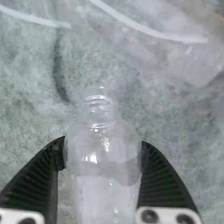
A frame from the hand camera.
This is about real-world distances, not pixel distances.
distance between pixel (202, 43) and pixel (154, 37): 34 millimetres
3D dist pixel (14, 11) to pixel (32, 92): 51 millimetres
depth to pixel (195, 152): 181 millimetres
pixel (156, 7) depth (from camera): 136 millimetres
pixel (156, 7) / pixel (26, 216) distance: 134 millimetres
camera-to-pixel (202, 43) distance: 148 millimetres
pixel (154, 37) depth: 142 millimetres
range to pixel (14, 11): 128 millimetres
